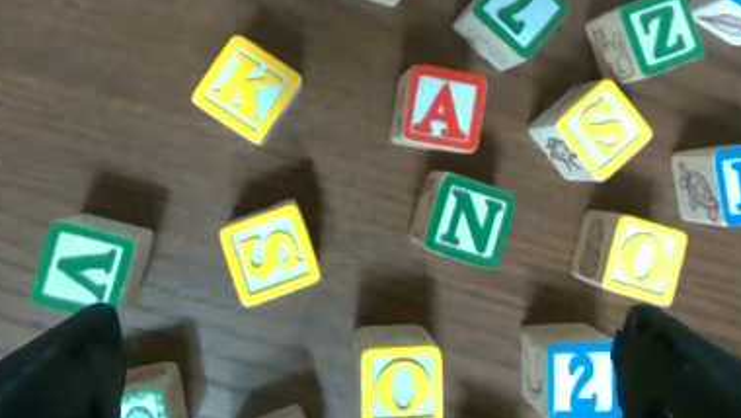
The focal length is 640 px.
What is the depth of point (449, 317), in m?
0.264
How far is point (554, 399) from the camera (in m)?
0.236
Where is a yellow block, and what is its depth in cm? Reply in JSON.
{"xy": [246, 90], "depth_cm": 23.1}
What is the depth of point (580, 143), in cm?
24.4
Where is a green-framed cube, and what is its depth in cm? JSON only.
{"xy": [513, 12], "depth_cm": 24.5}
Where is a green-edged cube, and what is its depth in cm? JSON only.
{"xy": [463, 217], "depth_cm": 23.7}
